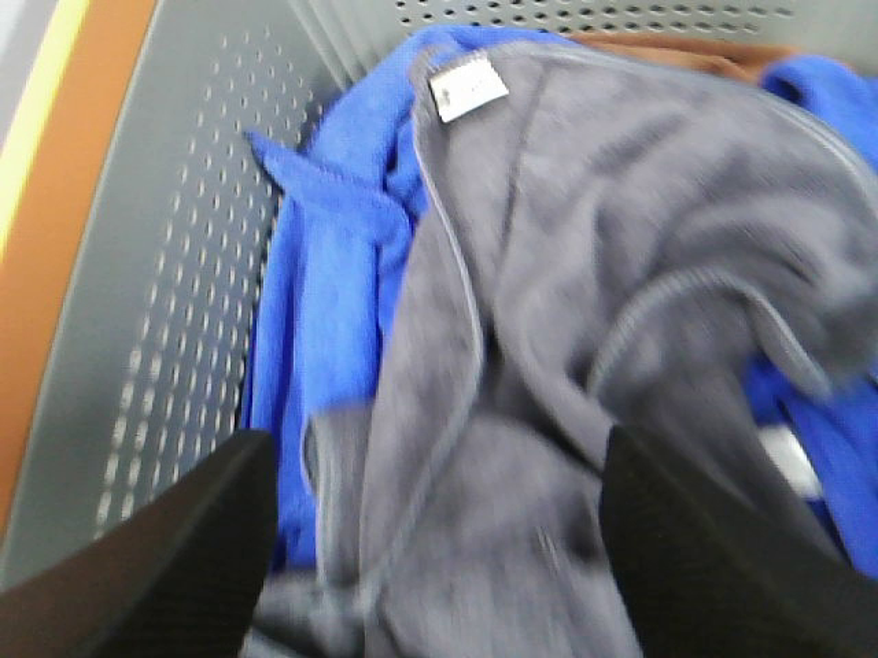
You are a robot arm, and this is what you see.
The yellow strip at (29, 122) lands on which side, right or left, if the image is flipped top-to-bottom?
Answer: Left.
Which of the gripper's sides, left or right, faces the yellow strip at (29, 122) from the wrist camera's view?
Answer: Left.
